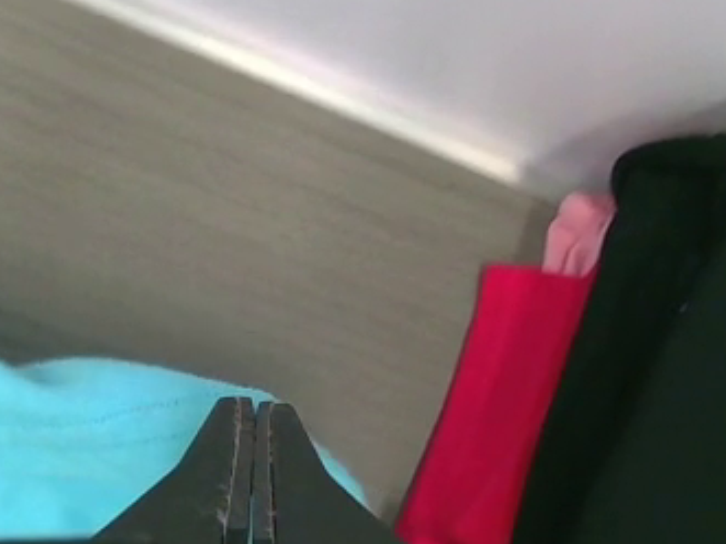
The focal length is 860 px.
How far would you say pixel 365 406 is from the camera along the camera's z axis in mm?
381

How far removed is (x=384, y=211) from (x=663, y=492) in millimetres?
177

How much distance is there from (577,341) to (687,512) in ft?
0.25

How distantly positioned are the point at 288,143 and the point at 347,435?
0.450ft

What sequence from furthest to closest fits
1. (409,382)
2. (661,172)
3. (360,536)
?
(409,382) → (661,172) → (360,536)

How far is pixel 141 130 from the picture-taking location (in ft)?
1.27

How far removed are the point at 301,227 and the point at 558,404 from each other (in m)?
0.14

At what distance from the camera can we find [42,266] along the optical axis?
36.3 cm

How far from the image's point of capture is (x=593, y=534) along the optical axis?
11.35 inches

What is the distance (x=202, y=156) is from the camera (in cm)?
39.2

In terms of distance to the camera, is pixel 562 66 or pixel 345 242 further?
pixel 345 242

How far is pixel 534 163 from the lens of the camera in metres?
0.42

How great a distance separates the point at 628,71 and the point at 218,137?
17.6cm

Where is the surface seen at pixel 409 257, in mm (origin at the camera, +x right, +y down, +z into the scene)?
(20, -6, 403)

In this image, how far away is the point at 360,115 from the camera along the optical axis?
0.41 m

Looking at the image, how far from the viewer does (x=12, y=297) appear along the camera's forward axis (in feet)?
1.17

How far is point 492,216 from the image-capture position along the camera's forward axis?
0.42 m

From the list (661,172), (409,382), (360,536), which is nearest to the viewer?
(360,536)

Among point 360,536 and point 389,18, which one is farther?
point 389,18

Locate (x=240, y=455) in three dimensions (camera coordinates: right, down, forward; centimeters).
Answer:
(-1.6, 2.4, 11.1)

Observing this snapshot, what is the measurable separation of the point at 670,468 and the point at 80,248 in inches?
9.85

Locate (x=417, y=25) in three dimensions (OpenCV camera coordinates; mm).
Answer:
(21, -100, 358)

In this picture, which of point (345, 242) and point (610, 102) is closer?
point (610, 102)
